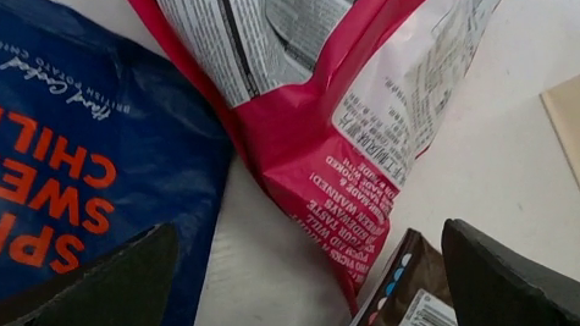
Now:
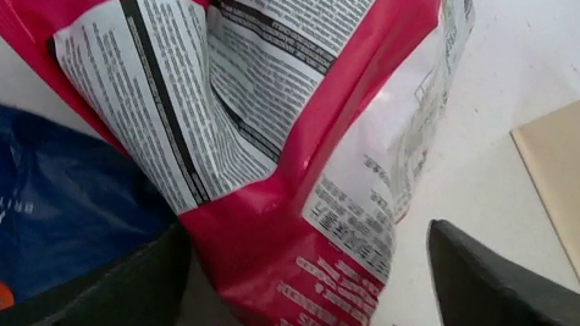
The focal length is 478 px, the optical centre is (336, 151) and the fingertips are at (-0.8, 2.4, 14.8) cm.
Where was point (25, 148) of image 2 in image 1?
[124, 65]
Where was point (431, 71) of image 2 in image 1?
[448, 13]
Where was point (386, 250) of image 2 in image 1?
[401, 160]
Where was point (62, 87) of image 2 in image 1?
[154, 13]
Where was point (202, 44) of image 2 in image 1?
out of view
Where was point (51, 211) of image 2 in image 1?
[143, 113]
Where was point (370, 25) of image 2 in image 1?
out of view
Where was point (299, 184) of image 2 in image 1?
[328, 86]
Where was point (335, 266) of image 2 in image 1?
[357, 167]
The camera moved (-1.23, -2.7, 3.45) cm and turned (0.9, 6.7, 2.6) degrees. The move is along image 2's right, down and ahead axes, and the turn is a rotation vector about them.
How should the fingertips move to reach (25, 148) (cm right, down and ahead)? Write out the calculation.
Same point in image 1: (124, 65)
Lens distortion: small
With the camera's turn undone = (124, 65) rotated by (-0.9, -6.7, -2.6) degrees = (50, 79)
Parallax in y = 79 - 148 = -69 px
Pixels from centre = 79 - 151 = -72 px
Depth = (focal length * move down - pixels from centre * move ahead) / parallax = (478 * (-2.7) - (-72) * 3.45) / (-69) = (-1290.6 - (-248.4)) / (-69) = -1042.2 / (-69) = 15.1 cm
Right of the camera: about -10.0 cm
Down from the camera: about -0.1 cm
From the fingertips = (right, down, depth) - fingertips = (-10.0, -0.1, 15.1) - (-0.8, 2.4, 14.8) = (-9.2, -2.5, 0.3) cm
Would closing now pinch that exact spot? no
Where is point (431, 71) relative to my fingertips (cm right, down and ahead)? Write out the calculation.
Same point in image 1: (448, 13)
Lens distortion: small
With the camera's turn undone = (448, 13) rotated by (-0.9, -6.7, -2.6) degrees = (384, 20)
Parallax in y = 20 - 71 = -51 px
Pixels from centre = 20 - 151 = -131 px
Depth = (focal length * move down - pixels from centre * move ahead) / parallax = (478 * (-2.7) - (-131) * 3.45) / (-51) = (-1290.6 - (-451.95)) / (-51) = -838.65 / (-51) = 16.4 cm
Right of the camera = (x - centre x) * depth / focal length = (431 - 336) * 16.4 / 478 = 3.3 cm
Down from the camera = (y - centre y) * depth / focal length = (71 - 151) * 16.4 / 478 = -2.7 cm
From the fingertips = (right, down, depth) - fingertips = (3.3, -2.7, 16.4) - (-0.8, 2.4, 14.8) = (4.1, -5.1, 1.6) cm
Would closing now pinch that exact spot? no
